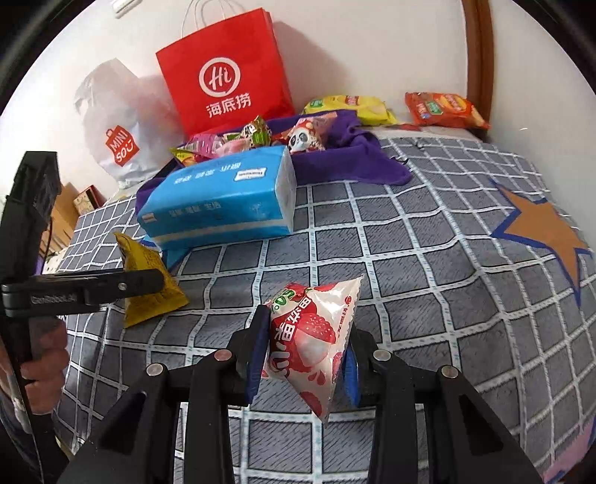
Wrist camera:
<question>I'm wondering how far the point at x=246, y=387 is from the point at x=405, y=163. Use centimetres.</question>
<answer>28 cm.</answer>
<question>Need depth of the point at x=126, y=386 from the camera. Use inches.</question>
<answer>5 in.</answer>
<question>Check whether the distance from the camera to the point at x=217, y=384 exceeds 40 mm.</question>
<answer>Yes.</answer>
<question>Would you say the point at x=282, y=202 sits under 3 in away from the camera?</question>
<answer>No.</answer>
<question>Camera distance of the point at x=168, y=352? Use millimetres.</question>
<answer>137 mm.</answer>
